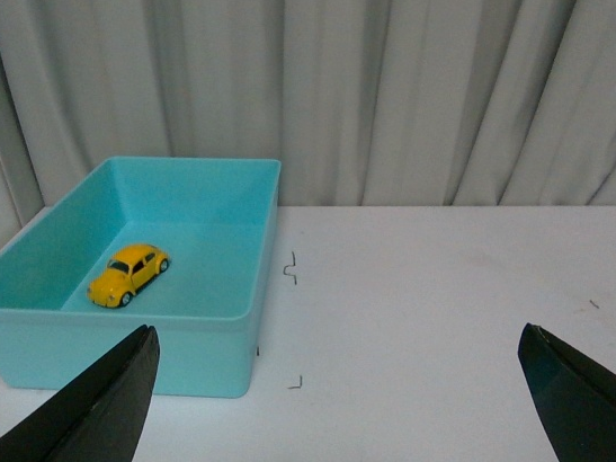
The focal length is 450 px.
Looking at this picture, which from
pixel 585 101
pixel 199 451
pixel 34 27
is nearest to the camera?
pixel 199 451

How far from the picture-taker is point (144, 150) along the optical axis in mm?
589

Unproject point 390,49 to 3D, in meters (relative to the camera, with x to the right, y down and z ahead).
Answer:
(0.097, -0.216, 0.538)

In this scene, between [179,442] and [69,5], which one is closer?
[179,442]

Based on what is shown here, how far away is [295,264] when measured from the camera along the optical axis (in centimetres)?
57.0

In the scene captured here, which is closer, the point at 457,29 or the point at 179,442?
the point at 179,442

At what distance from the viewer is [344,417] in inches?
14.97

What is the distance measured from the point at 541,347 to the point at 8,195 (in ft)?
2.116

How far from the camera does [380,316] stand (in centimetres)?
49.1

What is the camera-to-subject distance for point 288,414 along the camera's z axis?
380 millimetres

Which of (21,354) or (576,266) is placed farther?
(576,266)

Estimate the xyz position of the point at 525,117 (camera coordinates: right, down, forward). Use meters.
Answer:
(0.294, -0.153, 0.617)

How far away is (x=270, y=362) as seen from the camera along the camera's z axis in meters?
0.426

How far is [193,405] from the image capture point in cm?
38.2

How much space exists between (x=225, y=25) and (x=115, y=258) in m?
0.298

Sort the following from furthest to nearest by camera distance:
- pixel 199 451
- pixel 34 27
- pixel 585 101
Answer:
pixel 585 101 → pixel 34 27 → pixel 199 451

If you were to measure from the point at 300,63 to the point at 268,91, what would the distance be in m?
0.054

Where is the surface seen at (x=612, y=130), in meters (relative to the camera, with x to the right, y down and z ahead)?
(0.404, -0.134, 0.609)

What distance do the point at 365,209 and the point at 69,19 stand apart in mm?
462

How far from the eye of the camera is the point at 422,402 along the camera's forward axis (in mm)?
397

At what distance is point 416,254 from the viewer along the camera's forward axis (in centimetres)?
60.5

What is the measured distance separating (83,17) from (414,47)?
39.4 centimetres

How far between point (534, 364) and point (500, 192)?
634 millimetres
